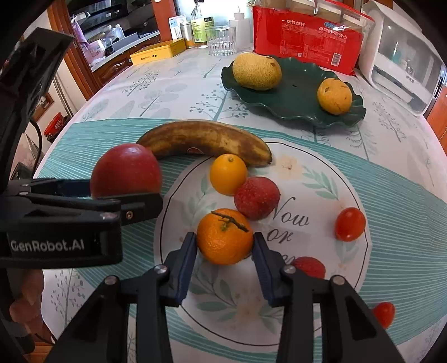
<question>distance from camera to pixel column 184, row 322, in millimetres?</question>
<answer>102 millimetres</answer>
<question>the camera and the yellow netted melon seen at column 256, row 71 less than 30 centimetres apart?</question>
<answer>Yes</answer>
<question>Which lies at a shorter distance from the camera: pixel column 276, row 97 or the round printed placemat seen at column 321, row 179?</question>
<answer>The round printed placemat seen at column 321, row 179</answer>
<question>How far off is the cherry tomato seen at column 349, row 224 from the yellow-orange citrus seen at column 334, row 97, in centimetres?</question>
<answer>16.3 centimetres</answer>
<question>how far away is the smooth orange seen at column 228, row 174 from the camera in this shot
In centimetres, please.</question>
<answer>12.6 centimetres</answer>
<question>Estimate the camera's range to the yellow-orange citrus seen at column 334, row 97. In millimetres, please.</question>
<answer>160 millimetres</answer>
